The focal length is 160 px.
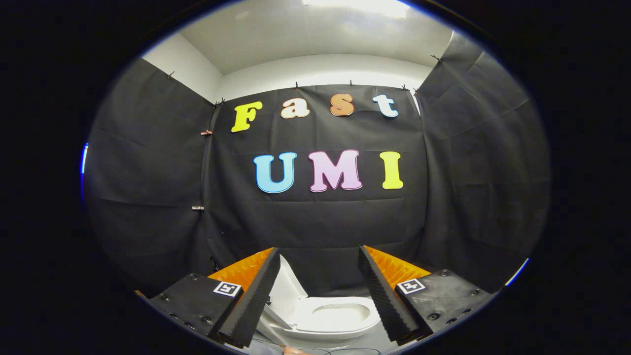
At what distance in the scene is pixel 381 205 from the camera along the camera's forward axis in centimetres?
105.0

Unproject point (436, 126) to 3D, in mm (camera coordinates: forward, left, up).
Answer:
(1004, -974, 545)

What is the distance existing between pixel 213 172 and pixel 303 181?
76.3 cm

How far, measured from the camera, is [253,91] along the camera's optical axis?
143.3 cm

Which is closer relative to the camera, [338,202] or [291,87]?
[338,202]

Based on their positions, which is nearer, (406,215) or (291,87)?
(406,215)

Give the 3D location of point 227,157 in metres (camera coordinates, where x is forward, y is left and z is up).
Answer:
(1.152, 0.744, 0.253)

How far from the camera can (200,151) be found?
1.144 m

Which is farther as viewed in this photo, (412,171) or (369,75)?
(369,75)

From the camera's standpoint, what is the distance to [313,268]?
991 mm

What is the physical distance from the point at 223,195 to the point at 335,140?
983 mm

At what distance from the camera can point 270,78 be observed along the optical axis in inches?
58.54

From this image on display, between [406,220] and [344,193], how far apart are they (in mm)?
534

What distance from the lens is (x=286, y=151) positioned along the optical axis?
1155 mm

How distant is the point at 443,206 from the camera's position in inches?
35.40

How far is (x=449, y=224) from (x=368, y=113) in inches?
48.19

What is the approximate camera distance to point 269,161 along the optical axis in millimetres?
1124

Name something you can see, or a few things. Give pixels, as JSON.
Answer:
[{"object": "seat ring", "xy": [315, 323]}, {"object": "ceiling light", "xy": [355, 5]}, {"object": "small white toilet", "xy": [335, 318]}]
